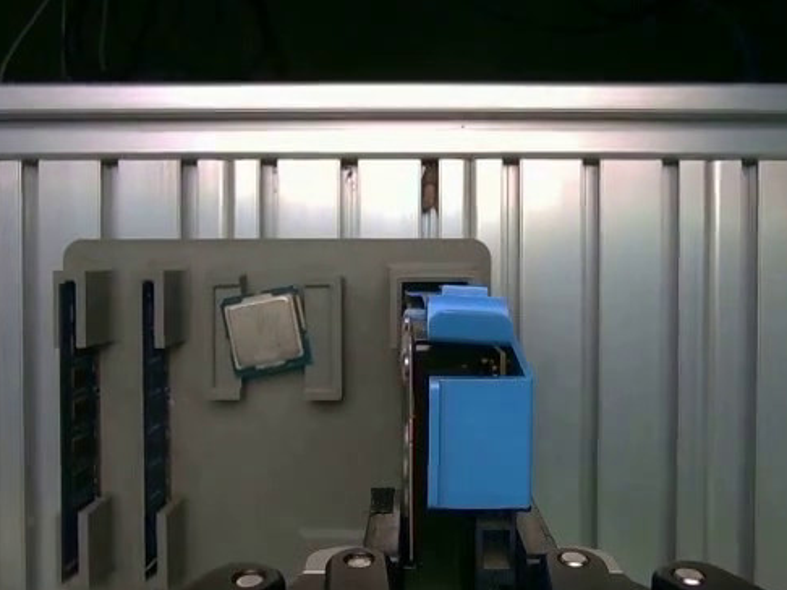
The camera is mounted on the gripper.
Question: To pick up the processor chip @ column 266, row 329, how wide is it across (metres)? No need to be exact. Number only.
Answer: 0.04

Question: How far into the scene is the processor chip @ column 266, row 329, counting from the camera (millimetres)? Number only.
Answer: 296

